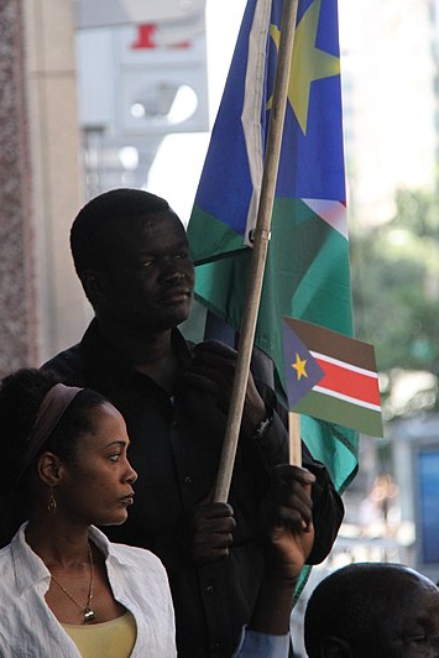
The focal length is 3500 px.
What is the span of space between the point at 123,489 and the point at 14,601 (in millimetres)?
353

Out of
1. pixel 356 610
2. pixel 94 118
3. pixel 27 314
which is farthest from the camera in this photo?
pixel 94 118

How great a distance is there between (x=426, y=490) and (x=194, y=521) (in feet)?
123

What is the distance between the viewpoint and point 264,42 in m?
8.69

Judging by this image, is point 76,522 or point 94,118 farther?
point 94,118

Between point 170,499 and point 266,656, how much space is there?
66cm

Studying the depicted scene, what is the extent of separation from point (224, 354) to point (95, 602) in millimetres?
1199

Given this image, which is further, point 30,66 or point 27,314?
point 30,66

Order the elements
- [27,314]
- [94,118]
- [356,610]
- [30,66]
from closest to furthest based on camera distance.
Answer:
[356,610]
[27,314]
[30,66]
[94,118]

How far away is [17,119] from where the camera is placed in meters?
11.7

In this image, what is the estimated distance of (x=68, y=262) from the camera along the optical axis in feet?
52.0

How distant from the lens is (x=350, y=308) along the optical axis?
8.66m

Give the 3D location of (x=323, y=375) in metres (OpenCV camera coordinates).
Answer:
(0.22, 0.10, 7.33)

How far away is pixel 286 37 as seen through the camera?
26.4ft

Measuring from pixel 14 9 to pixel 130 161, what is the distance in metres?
17.9

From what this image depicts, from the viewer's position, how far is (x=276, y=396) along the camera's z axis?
811cm

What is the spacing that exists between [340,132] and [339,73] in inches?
6.0

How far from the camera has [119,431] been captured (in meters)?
6.91

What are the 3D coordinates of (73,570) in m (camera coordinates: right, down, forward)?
(-0.29, 0.48, 6.90)

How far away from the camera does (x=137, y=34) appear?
2285 cm

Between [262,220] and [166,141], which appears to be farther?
[166,141]

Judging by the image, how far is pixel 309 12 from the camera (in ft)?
29.1

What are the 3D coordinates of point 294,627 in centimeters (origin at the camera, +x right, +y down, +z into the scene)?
(42, 165, 1934)
